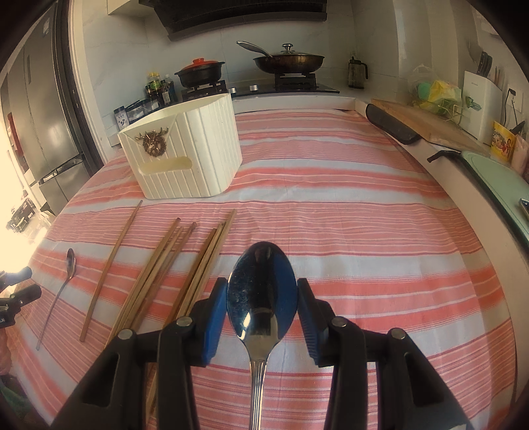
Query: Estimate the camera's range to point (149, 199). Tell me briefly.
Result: Estimated at 0.299 m.
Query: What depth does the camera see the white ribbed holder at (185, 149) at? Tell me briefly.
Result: Looks like 0.225 m.
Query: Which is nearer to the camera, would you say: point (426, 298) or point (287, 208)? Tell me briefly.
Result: point (426, 298)
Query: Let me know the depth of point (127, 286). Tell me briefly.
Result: Maybe 0.181 m.
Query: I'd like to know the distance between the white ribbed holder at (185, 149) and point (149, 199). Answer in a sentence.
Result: My estimate is 0.128 m.
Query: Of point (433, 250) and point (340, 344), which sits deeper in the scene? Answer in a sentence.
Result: Point (433, 250) is further.
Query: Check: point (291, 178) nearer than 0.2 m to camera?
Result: No.
